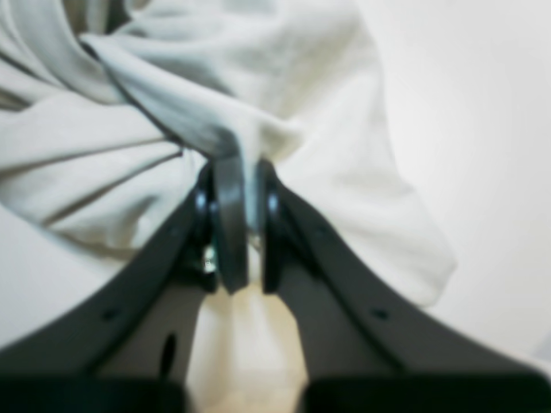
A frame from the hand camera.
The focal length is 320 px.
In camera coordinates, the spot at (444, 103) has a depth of 18.2 centimeters.
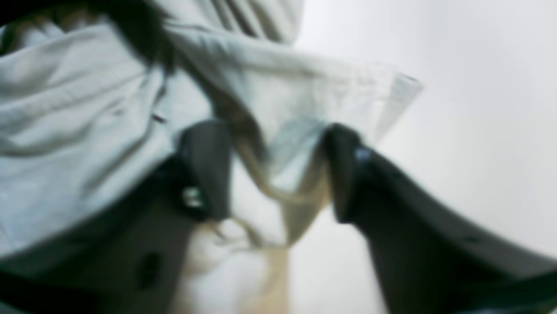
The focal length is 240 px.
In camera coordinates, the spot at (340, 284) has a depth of 18.1 centimeters.
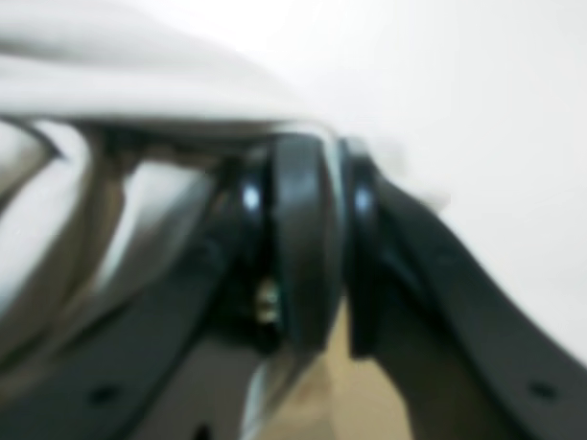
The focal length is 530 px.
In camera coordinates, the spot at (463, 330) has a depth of 6.7 centimeters.
